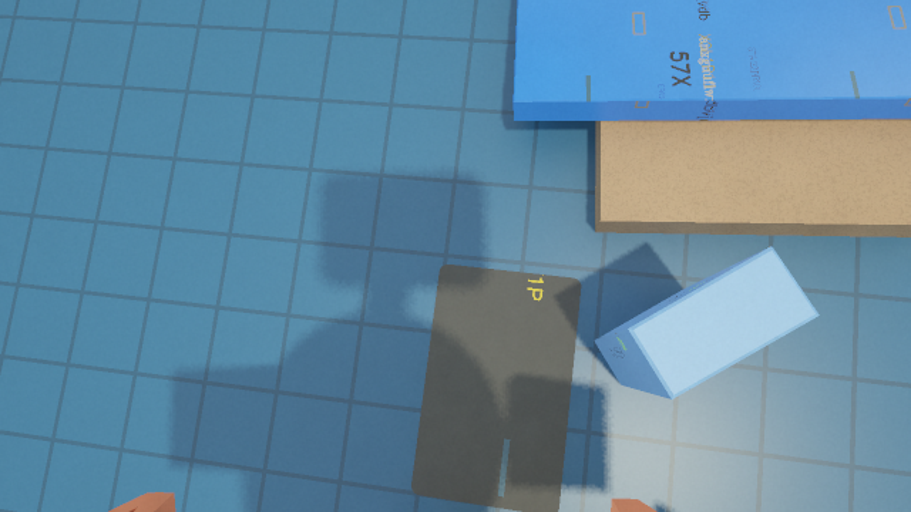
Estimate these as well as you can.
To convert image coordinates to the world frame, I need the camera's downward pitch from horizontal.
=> 79 deg
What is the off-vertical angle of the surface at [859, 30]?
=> 75 deg
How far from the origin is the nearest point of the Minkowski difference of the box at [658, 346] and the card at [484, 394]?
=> 0.6 cm
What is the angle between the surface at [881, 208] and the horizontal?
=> 0 deg
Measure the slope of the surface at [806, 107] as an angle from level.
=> 75 deg
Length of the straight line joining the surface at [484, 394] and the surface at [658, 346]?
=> 10.4 cm
